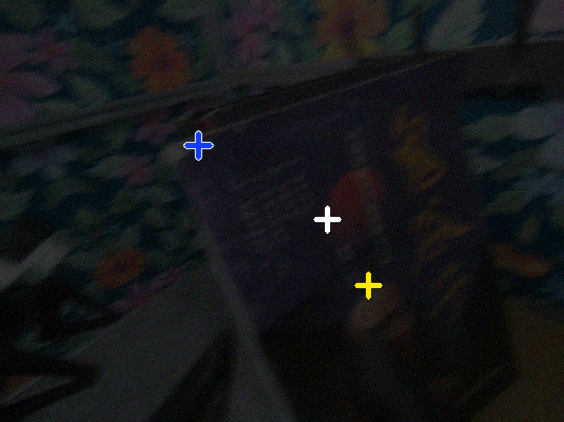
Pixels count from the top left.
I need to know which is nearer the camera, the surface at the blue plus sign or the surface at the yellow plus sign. The surface at the blue plus sign.
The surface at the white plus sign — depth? 12.2 cm.
